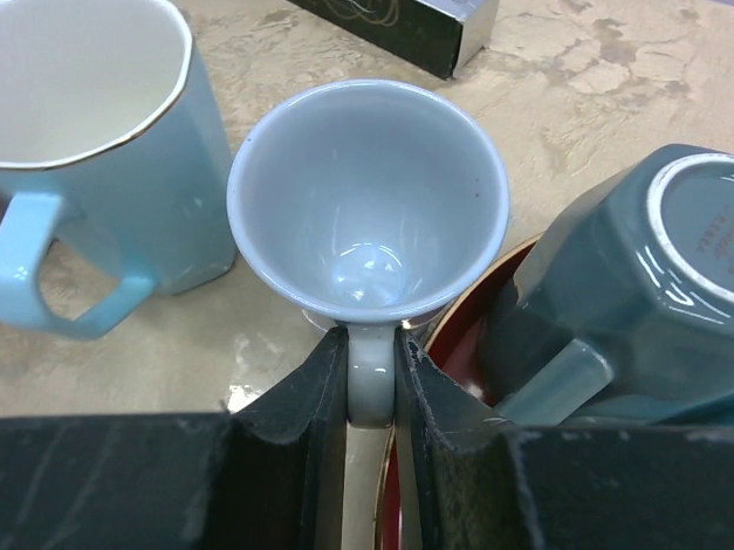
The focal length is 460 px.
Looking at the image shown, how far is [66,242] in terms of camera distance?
0.163 metres

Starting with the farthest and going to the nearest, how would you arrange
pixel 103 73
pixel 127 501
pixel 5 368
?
pixel 5 368 > pixel 103 73 > pixel 127 501

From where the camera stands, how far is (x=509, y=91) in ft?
0.964

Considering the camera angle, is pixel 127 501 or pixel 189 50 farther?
pixel 189 50

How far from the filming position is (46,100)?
0.161 meters

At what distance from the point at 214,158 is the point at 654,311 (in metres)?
0.147

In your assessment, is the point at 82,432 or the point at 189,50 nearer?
the point at 82,432

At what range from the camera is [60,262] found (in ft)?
0.776

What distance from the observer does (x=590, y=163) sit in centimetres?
26.8

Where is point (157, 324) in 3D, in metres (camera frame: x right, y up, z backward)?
(-0.101, -0.024, -0.222)

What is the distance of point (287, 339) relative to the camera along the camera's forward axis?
0.219 m

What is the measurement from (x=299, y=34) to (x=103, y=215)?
227mm

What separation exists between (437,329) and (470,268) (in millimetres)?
68

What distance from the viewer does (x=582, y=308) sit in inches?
5.10

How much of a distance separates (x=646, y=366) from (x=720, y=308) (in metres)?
0.025

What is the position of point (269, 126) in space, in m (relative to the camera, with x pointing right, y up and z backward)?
(-0.031, 0.048, -0.150)

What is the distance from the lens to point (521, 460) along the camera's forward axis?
3.2 cm

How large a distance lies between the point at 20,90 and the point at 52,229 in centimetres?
6.2

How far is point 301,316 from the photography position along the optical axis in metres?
0.224

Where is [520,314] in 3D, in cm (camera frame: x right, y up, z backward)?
(5.6, -1.4, -16.6)

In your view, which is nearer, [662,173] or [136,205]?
[662,173]

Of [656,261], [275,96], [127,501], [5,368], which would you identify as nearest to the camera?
[127,501]

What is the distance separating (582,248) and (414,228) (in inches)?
2.63
